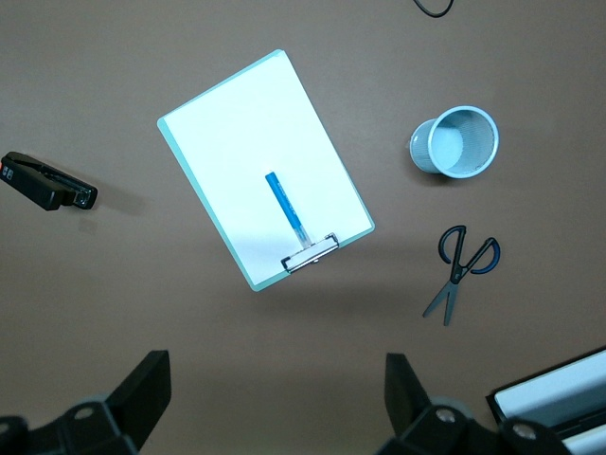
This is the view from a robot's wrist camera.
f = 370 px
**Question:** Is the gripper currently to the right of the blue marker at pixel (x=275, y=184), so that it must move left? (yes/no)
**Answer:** yes

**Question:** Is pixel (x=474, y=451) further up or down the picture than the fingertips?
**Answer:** down

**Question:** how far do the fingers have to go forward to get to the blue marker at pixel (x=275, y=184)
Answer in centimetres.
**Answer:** around 40.7 centimetres

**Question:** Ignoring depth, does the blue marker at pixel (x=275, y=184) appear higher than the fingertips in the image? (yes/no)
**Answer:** yes

